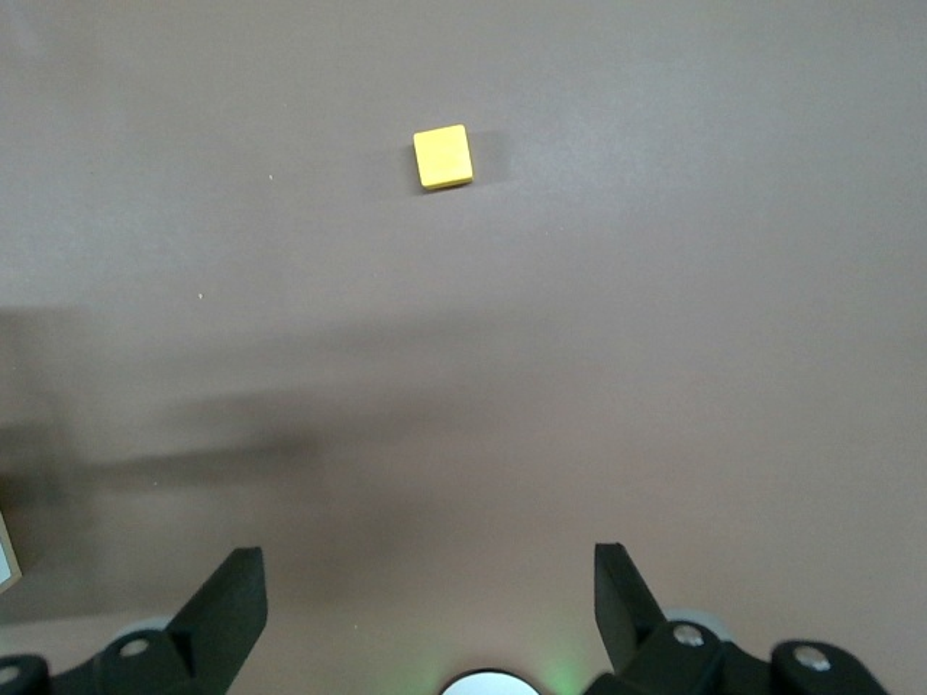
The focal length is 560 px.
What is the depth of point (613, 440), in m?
0.635
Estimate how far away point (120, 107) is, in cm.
58.2
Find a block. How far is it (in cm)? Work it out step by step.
Pixel: (442, 148)
Edges: (438, 129), (449, 186)
Span in pixels = √((449 - 438)² + (186 - 129)²) = 58 px
Actual span ≈ 5.4 cm
Depth = focal length × actual span / span in pixels = 560 × 5.4 / 58 = 52.1 cm
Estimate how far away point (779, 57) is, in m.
0.543
